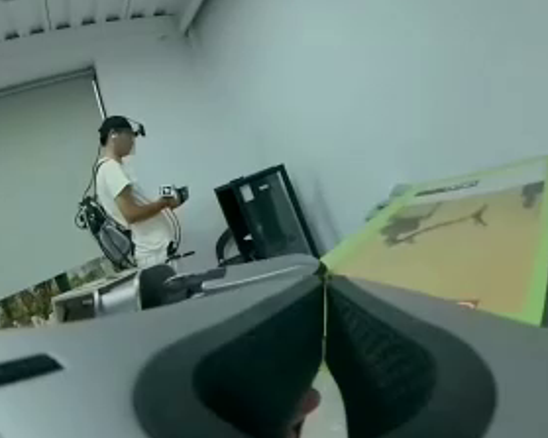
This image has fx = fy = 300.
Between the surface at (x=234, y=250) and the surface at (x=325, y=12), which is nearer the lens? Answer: the surface at (x=325, y=12)
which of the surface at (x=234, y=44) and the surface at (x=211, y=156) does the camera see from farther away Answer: the surface at (x=211, y=156)
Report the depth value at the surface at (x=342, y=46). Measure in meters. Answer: 1.3 m
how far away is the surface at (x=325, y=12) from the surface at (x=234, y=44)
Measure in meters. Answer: 1.0 m
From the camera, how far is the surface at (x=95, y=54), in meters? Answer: 2.2 m
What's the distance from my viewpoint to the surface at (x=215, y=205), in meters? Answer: 2.7 m
